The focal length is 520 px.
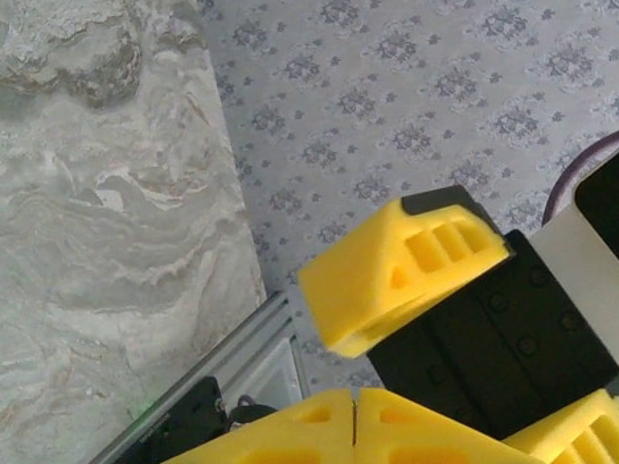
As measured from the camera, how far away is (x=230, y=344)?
652mm

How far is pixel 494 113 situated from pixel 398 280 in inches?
22.20

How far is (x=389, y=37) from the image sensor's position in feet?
2.091

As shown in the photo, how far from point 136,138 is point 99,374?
0.755ft

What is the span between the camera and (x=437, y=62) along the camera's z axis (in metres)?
0.625

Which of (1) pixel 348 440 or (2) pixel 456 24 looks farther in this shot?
(2) pixel 456 24

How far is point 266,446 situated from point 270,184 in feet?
2.271

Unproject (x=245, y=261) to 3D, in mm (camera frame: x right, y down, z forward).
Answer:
(-84, 38, 698)

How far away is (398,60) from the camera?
0.641 m

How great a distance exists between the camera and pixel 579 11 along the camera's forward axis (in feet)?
1.813

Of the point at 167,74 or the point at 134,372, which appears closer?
the point at 134,372

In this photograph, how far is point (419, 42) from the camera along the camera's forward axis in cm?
62.5

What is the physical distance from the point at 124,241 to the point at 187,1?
1.032 feet

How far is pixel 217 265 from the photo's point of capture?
64.0cm

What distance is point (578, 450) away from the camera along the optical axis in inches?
4.60

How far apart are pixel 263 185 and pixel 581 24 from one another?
17.89 inches

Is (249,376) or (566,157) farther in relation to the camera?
(249,376)

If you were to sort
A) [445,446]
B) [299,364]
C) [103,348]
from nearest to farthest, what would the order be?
[445,446] < [103,348] < [299,364]

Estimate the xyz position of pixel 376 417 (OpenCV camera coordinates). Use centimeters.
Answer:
(1.0, 2.8, 7.9)

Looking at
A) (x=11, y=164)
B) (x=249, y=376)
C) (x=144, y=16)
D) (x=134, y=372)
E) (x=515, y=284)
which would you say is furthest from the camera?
(x=249, y=376)

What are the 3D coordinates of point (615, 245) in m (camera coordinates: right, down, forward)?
(0.094, 0.004, 0.152)

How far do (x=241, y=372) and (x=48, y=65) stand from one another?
410mm

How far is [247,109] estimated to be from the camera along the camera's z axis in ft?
2.408
